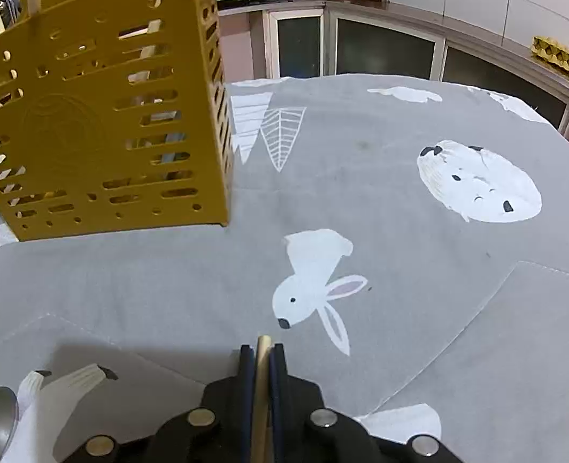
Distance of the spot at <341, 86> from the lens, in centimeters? It's about 30.0 cm away.
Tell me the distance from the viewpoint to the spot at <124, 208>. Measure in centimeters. It's roughly 16.3 cm from the lens.
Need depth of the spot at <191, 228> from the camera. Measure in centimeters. The depth is 17.3 cm.
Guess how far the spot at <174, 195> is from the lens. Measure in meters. 0.161 m.
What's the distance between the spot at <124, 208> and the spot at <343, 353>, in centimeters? That's roughly 13.2 cm.
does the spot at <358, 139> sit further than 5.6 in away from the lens yes
